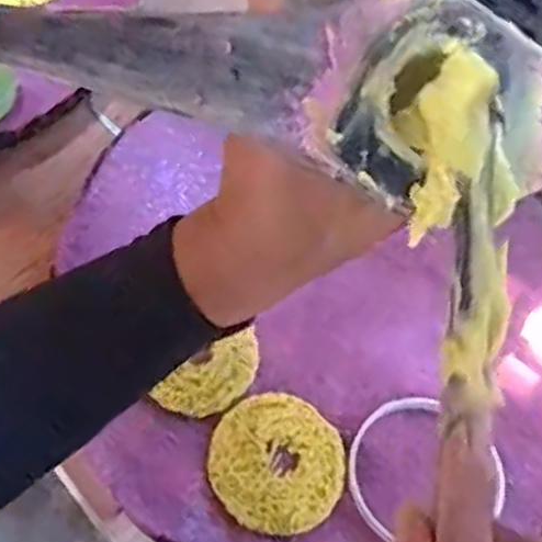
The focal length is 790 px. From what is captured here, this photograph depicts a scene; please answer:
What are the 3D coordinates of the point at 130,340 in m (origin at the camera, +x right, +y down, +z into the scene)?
(-0.065, 0.031, 0.364)

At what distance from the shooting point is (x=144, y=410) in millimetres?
491

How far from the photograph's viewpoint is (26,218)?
1.768 ft

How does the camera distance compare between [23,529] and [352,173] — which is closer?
[352,173]

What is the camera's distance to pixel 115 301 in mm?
362

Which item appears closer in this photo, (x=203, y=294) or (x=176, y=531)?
(x=203, y=294)

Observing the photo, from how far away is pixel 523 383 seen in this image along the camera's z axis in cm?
53.6

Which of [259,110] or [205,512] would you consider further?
[205,512]

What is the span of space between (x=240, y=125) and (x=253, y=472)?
12.00 inches

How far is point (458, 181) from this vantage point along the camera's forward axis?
248mm

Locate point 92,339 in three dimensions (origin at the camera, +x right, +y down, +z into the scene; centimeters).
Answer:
(-8.3, 3.1, 36.4)

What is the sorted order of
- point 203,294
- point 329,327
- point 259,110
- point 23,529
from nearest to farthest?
point 259,110, point 203,294, point 329,327, point 23,529

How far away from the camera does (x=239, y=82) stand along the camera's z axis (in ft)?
0.719

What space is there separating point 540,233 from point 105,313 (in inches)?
13.55

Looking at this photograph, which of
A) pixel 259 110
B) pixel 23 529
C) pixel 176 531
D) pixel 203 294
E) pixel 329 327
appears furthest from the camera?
pixel 23 529

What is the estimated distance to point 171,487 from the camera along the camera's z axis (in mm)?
472

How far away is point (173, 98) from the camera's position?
0.212 metres

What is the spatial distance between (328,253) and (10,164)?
342 mm

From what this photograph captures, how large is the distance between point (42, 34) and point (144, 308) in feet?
0.605

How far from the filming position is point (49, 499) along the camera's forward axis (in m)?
1.276

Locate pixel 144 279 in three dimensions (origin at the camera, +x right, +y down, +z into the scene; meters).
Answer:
(-0.058, 0.003, 0.360)

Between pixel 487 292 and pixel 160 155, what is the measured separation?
0.344 metres

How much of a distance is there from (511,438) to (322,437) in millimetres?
119
